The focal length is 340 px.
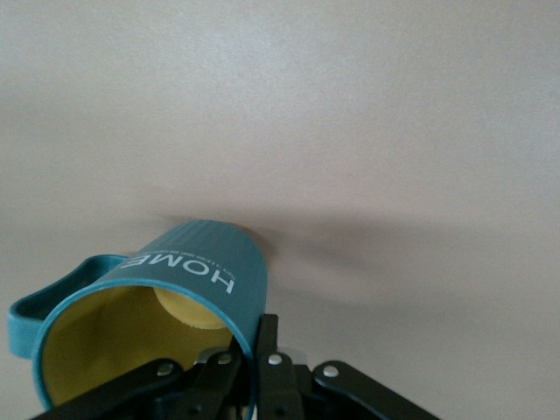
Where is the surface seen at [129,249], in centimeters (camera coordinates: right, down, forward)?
(-10.8, 2.7, 23.7)

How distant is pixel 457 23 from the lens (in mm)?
197

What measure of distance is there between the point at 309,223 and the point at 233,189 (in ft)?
0.182

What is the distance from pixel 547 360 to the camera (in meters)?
0.233

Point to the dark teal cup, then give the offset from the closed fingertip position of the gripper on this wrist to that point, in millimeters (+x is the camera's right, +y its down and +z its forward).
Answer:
(188,271), offset (-26, -36, -32)

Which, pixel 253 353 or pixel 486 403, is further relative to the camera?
pixel 486 403

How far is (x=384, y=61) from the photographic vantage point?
20.4 centimetres

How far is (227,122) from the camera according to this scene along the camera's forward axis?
0.710ft

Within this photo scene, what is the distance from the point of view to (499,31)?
0.644 feet

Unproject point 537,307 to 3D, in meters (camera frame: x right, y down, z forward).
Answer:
(0.173, 0.065, 0.227)

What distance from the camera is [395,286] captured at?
0.755ft

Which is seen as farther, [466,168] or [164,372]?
[466,168]

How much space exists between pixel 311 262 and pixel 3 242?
221mm

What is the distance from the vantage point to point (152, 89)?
0.215 meters

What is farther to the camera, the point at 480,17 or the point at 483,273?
the point at 483,273

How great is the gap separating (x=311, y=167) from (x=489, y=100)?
0.115m

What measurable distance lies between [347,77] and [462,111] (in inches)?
2.88

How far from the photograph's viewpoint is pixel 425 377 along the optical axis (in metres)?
0.241
